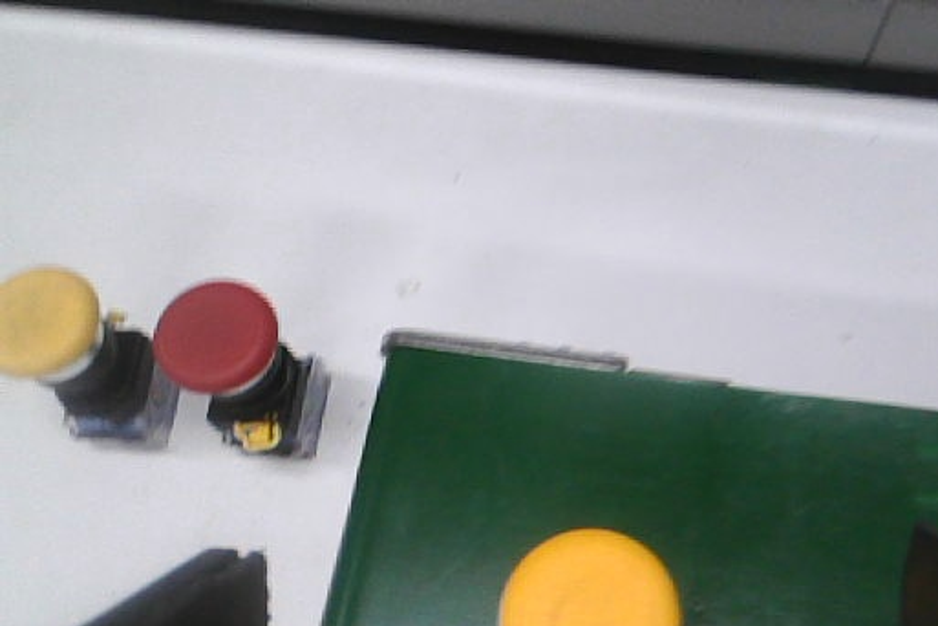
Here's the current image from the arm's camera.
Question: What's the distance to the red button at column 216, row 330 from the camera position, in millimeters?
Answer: 282 mm

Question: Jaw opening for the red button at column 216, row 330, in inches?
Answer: 1.5 in

